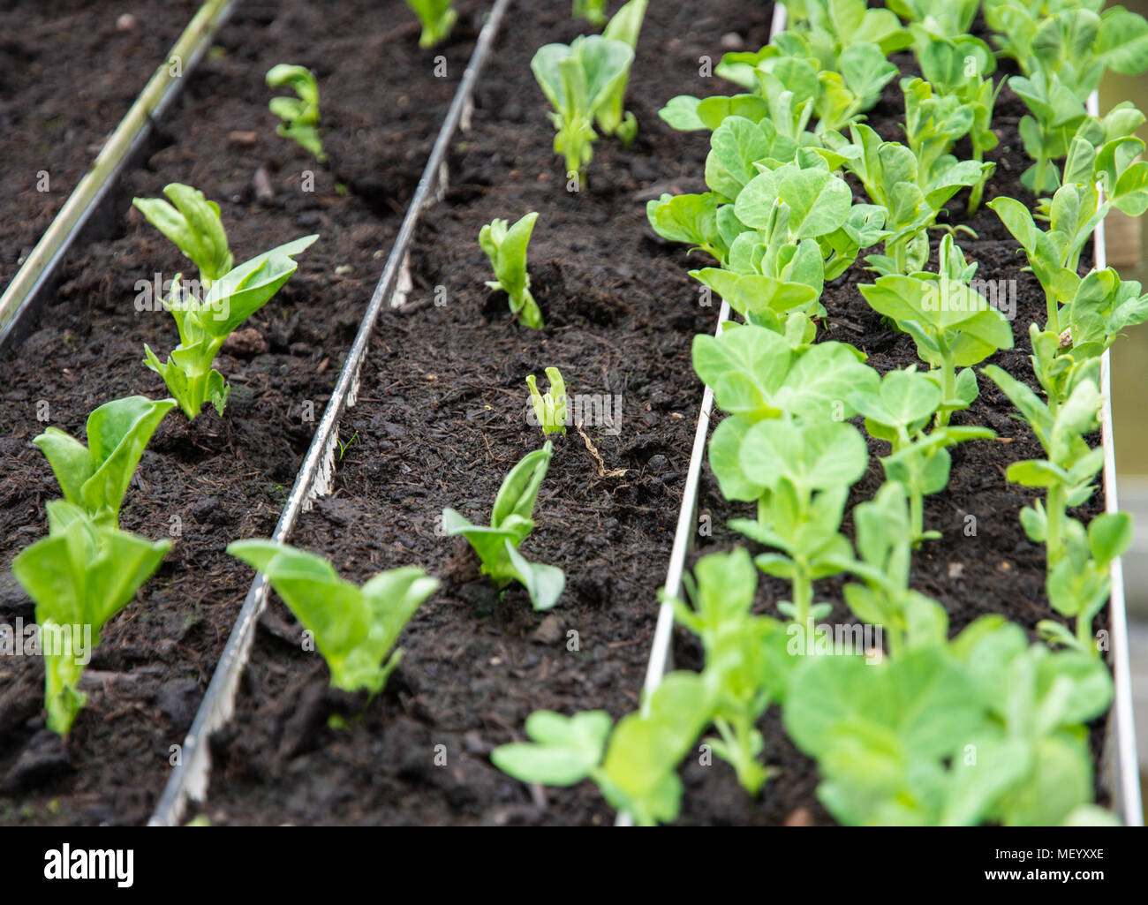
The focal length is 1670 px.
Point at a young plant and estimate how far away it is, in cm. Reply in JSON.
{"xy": [951, 720], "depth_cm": 56.1}
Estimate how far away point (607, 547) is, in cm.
78.1
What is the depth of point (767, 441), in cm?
64.3
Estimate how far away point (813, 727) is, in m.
0.564
